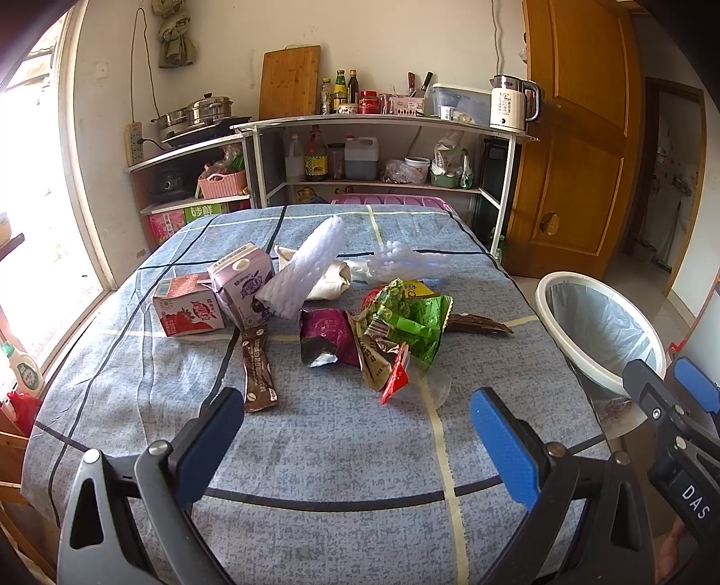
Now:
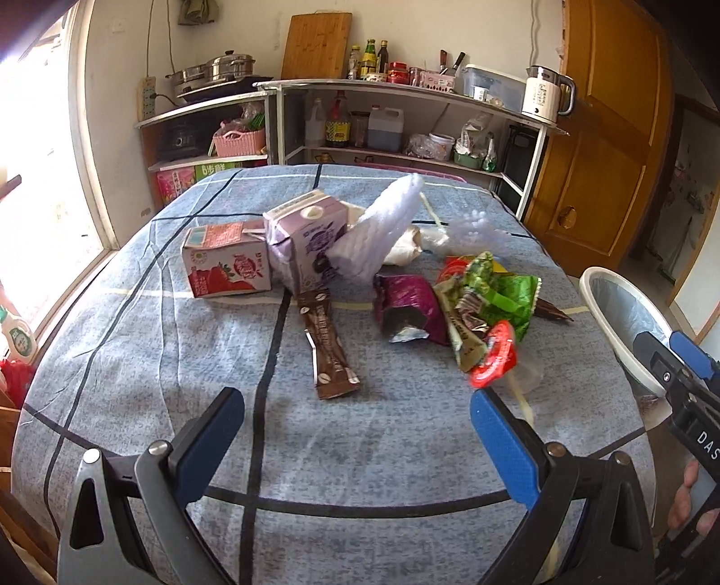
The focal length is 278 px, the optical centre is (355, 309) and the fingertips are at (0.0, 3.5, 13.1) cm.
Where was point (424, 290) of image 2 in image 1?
[335, 321]
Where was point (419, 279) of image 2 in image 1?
[333, 311]
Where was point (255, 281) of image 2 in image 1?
[211, 322]
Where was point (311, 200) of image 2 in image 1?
[242, 253]
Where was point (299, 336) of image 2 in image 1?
[240, 365]
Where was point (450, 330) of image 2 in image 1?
[359, 354]
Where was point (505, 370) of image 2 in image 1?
[396, 389]
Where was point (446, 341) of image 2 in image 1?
[359, 364]
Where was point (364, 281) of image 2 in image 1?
[289, 317]
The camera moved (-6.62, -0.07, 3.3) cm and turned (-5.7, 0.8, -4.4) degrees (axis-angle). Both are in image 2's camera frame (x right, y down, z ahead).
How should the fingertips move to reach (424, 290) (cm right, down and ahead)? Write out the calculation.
In image 1: (335, 321)
Lens distortion: small
Without the rotation = (335, 321) rotated by (5.7, -0.8, 4.4) degrees = (331, 292)
Disparity in x = 331 - 424 = -93 px
Pixels from centre = 331 - 355 = -24 px
Depth = (focal length * move right - pixels from centre * move ahead) / disparity = (278 * (-6.62) - (-24) * 3.3) / (-93) = (-1840.36 - (-79.2)) / (-93) = -1761.16 / (-93) = 18.9 cm
Right of the camera = (x - centre x) * depth / focal length = (424 - 355) * 18.9 / 278 = 4.7 cm
Down from the camera = (y - centre y) * depth / focal length = (290 - 309) * 18.9 / 278 = -1.3 cm
From the fingertips = (right, down, depth) - fingertips = (4.7, -1.3, 18.9) - (0.0, 3.5, 13.1) = (4.7, -4.8, 5.8) cm
Would closing now pinch that exact spot? no
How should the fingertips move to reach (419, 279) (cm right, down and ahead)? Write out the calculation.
In image 1: (333, 311)
Lens distortion: small
Without the rotation = (333, 311) rotated by (5.7, -0.8, 4.4) degrees = (330, 281)
Disparity in x = 330 - 419 = -89 px
Pixels from centre = 330 - 355 = -25 px
Depth = (focal length * move right - pixels from centre * move ahead) / disparity = (278 * (-6.62) - (-25) * 3.3) / (-89) = (-1840.36 - (-82.5)) / (-89) = -1757.86 / (-89) = 19.8 cm
Right of the camera = (x - centre x) * depth / focal length = (419 - 355) * 19.8 / 278 = 4.6 cm
Down from the camera = (y - centre y) * depth / focal length = (279 - 309) * 19.8 / 278 = -2.1 cm
From the fingertips = (right, down, depth) - fingertips = (4.6, -2.1, 19.8) - (0.0, 3.5, 13.1) = (4.6, -5.6, 6.7) cm
Would closing now pinch that exact spot? no
